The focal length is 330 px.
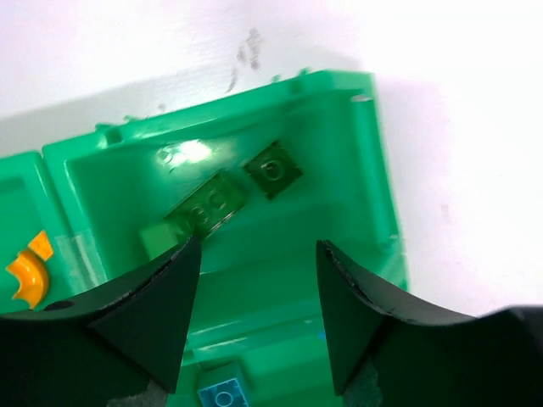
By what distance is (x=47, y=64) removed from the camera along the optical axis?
8.65 inches

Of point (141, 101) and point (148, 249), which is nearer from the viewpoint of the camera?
point (148, 249)

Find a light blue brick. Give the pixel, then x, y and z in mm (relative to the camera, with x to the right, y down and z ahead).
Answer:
(222,392), at (-36, 141, 249)

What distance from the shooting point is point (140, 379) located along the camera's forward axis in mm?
83

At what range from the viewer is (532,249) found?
10.50 inches

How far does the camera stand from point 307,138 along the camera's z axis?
0.775 feet

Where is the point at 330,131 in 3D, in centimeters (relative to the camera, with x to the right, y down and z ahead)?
(4.2, -5.3, 23.5)

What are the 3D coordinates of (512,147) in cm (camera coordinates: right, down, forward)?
(18.4, -4.4, 24.9)

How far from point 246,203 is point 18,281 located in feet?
0.581

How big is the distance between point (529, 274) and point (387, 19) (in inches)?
9.16

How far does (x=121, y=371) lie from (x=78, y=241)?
0.365ft

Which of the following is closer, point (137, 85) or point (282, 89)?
point (282, 89)

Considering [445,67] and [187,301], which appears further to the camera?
[445,67]

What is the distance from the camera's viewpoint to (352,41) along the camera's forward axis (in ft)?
0.748

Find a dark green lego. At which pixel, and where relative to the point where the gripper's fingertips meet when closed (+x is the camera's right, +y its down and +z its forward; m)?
(273, 170), offset (0.008, -0.041, 0.069)

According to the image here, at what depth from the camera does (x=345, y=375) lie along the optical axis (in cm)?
9.2

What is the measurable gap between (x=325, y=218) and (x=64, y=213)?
0.546 feet

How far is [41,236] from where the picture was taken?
0.753 ft

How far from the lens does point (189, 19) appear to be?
0.219m
